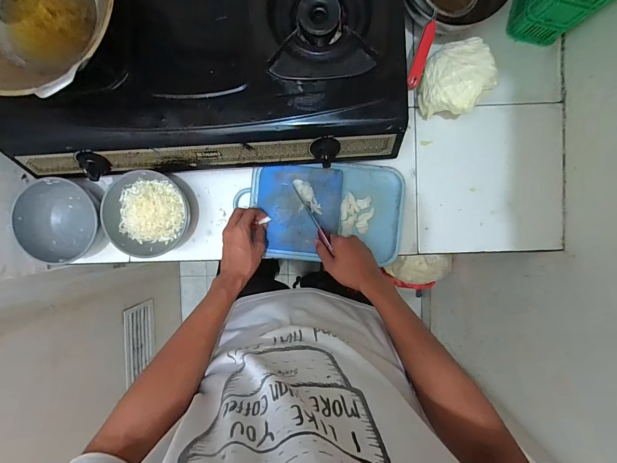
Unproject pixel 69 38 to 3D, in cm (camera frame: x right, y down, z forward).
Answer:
(-37.8, -30.6, 48.2)

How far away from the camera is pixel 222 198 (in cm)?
63.4

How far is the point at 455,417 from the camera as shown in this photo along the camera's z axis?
34.6 cm

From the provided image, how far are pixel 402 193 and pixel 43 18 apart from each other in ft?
2.201

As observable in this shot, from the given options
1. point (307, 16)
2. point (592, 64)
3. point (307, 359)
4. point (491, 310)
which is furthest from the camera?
point (491, 310)

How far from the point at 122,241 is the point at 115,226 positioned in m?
0.034

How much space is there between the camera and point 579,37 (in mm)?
590

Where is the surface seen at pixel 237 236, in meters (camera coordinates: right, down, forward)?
(-0.122, 0.009, 0.520)

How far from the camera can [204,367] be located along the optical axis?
0.411m

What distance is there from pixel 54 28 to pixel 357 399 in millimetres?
690

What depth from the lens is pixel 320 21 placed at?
51.0cm

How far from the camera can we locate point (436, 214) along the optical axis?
2.075ft

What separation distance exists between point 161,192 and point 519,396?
41.04 inches

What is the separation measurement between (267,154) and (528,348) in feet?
2.734

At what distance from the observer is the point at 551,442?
29.05 inches

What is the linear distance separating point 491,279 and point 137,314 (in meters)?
1.205

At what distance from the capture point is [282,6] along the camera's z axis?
50.7 centimetres

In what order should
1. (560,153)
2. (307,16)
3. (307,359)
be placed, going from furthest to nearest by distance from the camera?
(560,153), (307,16), (307,359)

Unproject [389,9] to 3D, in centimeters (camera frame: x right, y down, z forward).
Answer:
(13.1, -35.9, 49.1)

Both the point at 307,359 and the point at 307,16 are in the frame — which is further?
the point at 307,16

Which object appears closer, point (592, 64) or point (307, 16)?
point (307, 16)

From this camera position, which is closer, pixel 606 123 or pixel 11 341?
pixel 606 123

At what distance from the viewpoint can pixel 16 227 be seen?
1.880ft
